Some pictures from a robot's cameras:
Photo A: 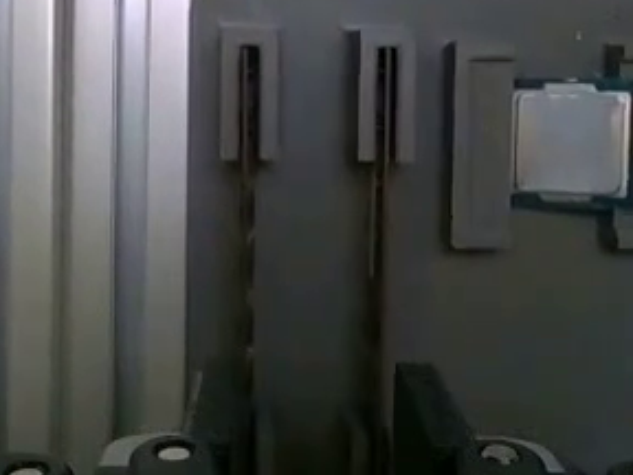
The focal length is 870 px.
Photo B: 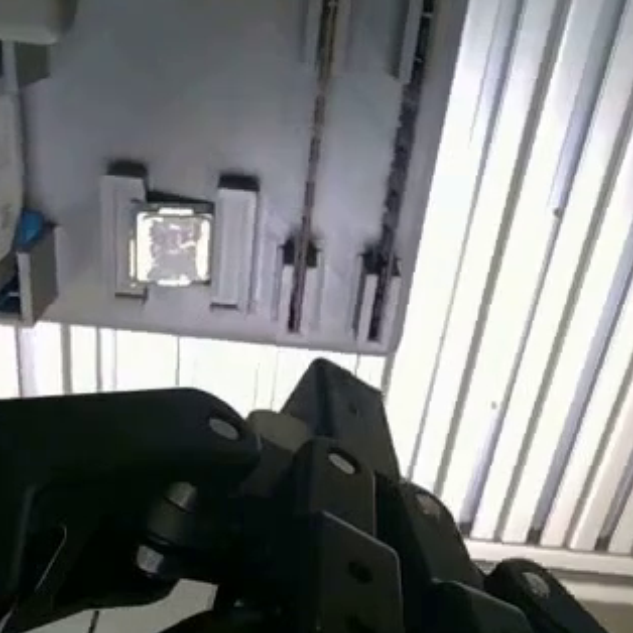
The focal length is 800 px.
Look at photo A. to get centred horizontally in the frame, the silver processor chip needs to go left.
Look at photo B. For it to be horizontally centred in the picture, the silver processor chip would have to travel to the right.
